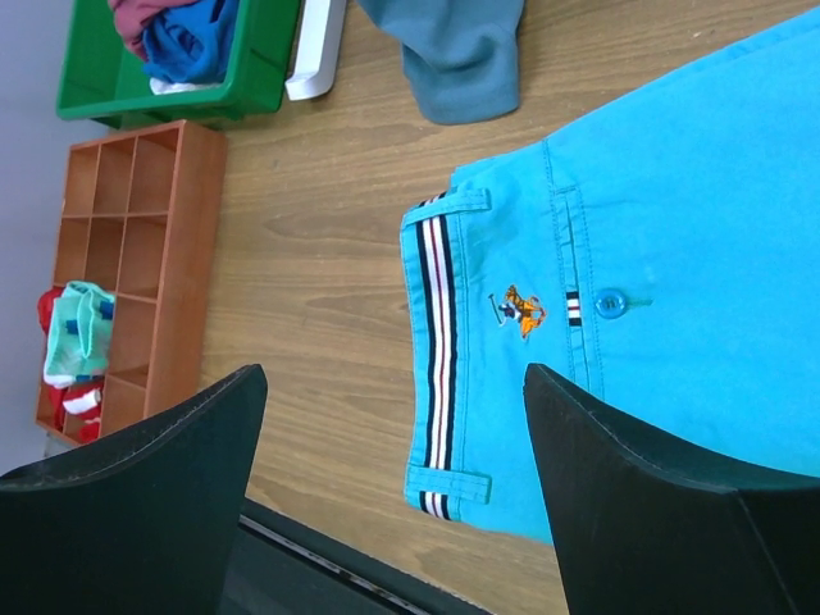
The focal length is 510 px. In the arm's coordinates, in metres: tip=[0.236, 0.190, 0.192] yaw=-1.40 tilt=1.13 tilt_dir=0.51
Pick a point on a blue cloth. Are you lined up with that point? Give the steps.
Blue cloth: pixel (633, 253)
Where the gripper would land, going straight down: (580, 379)
Offset right in the image ≈ 0.039 m
Offset up in the image ≈ 0.064 m
Image right, in the arm's axes = (cos(yaw), sin(yaw)) = (cos(-1.40), sin(-1.40)) = (0.170, -0.985)
Image up, in the arm's axes = (-sin(yaw), cos(yaw)) = (0.985, 0.170)
Move = offset right × image right + offset up × image up = 0.039 × (0.170, -0.985) + 0.064 × (0.985, 0.170) = (0.070, -0.028) m
Target = tip + move = (0.236, 0.190) + (0.070, -0.028) = (0.306, 0.162) m
Length of the move = √(0.070² + (-0.028)²) = 0.075 m
Lined up (within 0.02 m)? 0.075 ≥ 0.02, so no
